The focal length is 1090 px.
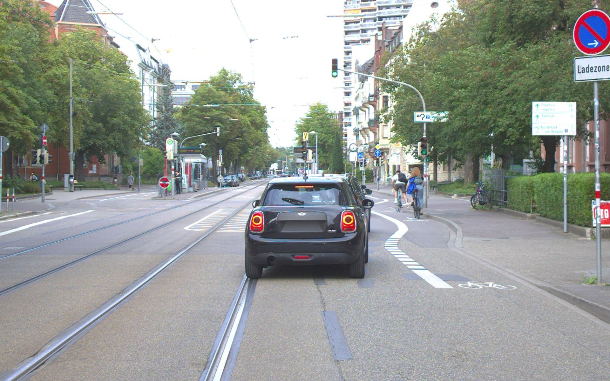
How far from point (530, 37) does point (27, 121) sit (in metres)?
42.4

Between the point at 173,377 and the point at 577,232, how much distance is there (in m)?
18.2

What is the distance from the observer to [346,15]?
4835 cm

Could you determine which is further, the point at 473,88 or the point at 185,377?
the point at 473,88

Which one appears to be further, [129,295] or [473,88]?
[473,88]

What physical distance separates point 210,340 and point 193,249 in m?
12.1

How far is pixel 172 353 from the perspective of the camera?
9133mm

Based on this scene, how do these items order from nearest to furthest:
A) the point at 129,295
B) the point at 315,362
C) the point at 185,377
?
the point at 185,377 < the point at 315,362 < the point at 129,295

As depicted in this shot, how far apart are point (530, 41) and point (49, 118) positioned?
4948cm

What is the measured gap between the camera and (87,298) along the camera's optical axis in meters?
13.1

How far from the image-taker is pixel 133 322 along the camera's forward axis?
36.2 feet

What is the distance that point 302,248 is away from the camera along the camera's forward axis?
14.8 metres

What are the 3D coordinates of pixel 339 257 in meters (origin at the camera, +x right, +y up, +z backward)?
(0.50, -0.96, -14.79)

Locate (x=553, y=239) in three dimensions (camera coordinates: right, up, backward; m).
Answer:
(5.52, -1.15, -23.98)

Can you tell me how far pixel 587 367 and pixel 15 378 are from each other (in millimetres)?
4527

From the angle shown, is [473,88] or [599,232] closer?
[599,232]

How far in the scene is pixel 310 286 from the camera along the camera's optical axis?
572 inches

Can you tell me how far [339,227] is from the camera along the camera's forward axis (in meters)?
14.8

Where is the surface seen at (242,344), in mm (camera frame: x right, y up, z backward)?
(-530, -1386, -9591)

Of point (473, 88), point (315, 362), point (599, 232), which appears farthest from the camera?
point (473, 88)

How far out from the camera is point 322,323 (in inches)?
434

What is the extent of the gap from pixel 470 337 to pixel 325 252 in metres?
4.75

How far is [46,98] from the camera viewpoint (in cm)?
7808
